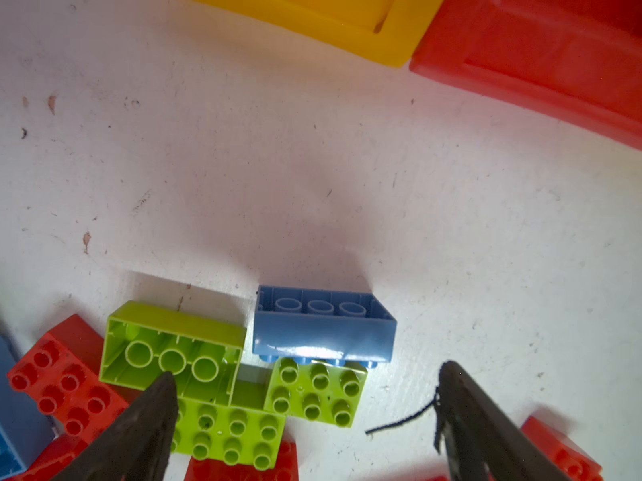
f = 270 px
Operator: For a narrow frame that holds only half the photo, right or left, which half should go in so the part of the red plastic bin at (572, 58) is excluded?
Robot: Left.
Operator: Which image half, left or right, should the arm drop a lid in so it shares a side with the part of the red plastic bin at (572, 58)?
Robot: Right.
